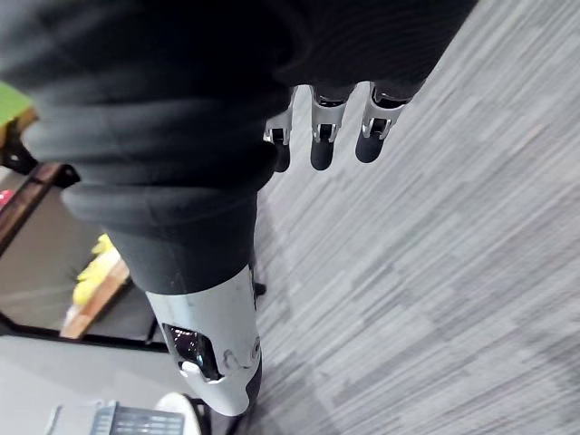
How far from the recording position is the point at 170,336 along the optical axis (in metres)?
0.09

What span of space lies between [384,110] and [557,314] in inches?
24.36

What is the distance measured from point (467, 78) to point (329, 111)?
947 millimetres

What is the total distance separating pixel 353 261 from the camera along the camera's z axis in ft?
3.16

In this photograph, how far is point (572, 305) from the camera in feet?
1.58

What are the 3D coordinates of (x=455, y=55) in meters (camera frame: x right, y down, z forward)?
(0.573, -0.570, 0.900)

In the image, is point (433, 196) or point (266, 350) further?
point (266, 350)

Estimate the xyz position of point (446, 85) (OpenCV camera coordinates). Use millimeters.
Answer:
(534, -463, 888)

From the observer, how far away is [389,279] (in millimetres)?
822

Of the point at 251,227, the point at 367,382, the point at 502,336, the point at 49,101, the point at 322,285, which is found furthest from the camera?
the point at 322,285

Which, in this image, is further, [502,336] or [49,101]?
[502,336]

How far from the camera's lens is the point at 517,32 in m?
0.74

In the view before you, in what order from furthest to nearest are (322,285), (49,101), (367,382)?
(322,285)
(367,382)
(49,101)

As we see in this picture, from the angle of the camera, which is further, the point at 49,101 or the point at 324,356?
the point at 324,356

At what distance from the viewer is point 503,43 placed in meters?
0.77

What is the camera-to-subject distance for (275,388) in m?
1.09

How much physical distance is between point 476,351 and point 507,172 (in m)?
0.42

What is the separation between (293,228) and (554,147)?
0.98m

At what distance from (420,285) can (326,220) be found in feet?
1.67

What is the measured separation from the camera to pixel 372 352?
78.9 centimetres

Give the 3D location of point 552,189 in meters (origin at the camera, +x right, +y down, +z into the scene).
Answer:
(0.565, -0.080, 0.565)

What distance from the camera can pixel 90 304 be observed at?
3.581 ft

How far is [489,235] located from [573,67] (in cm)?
42.4
